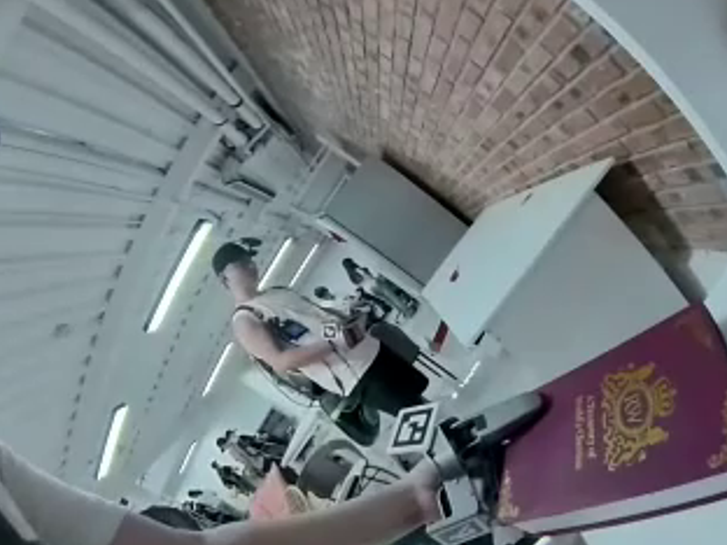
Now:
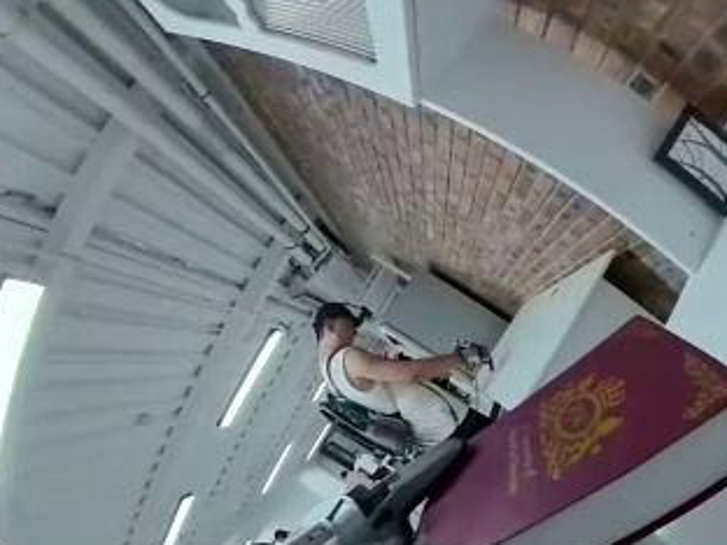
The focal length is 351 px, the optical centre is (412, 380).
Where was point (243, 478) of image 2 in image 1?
[182, 381]
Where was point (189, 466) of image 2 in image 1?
[120, 375]
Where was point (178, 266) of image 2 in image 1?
[89, 153]
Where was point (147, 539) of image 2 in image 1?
[85, 455]
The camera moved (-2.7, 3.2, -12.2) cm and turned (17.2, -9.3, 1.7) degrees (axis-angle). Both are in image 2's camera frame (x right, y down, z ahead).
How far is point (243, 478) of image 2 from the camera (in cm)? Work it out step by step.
Match in image 1: (182, 381)
Lens distortion: too large to triangulate
Depth ≈ 417.8 cm
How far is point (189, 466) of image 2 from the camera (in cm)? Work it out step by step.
Match in image 1: (120, 375)
Lens distortion: too large to triangulate
Depth ≈ 365.5 cm
